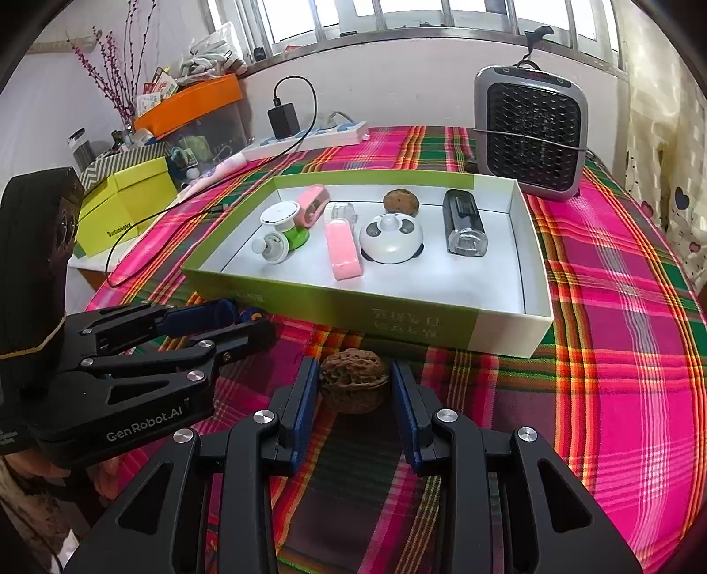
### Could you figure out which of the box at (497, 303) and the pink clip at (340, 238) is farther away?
pink clip

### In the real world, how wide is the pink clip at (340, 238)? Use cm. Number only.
1.8

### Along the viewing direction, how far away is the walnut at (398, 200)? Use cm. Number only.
20.4

